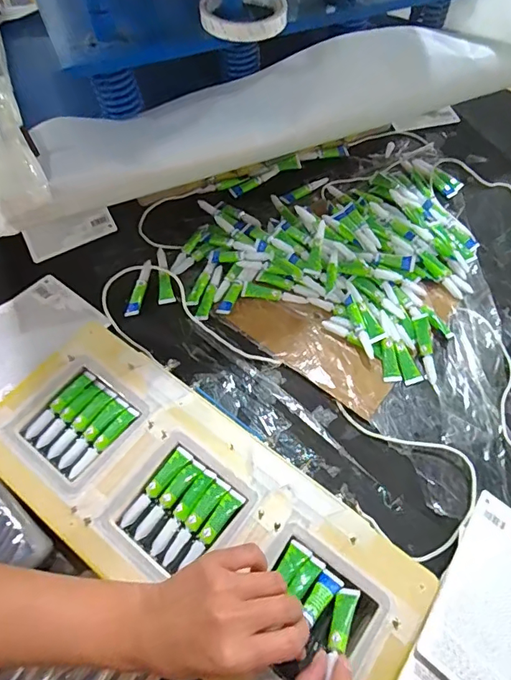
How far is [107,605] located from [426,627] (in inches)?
9.61

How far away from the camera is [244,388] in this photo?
0.51 meters

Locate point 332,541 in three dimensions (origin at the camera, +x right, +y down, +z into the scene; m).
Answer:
(0.068, 0.174, 0.403)

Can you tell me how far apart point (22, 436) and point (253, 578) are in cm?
26.5

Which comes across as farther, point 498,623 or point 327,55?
point 327,55

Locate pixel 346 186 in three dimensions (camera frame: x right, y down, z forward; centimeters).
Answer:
(13.6, -22.8, 65.4)

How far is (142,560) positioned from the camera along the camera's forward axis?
40.3 cm

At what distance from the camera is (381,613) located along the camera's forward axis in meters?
0.38

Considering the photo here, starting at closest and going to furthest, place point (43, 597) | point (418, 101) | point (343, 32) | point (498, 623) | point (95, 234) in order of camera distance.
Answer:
point (43, 597), point (498, 623), point (343, 32), point (418, 101), point (95, 234)

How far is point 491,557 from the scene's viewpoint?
0.41 meters

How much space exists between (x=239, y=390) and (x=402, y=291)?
0.23m

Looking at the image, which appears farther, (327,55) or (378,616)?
(327,55)

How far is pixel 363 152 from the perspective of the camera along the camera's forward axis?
690 millimetres

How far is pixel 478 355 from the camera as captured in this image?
1.706ft

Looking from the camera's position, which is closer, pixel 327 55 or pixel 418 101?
pixel 327 55

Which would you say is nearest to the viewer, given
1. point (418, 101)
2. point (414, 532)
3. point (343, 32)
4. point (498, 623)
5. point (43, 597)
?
point (43, 597)

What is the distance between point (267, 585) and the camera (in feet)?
1.11

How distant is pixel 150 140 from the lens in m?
0.47

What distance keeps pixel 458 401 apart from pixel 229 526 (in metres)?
0.28

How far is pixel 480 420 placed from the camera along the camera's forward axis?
1.593 ft

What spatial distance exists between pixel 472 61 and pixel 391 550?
55.2 cm

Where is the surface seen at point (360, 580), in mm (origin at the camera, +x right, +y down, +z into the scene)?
(89, 201, 389)

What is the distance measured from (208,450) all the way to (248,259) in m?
0.24
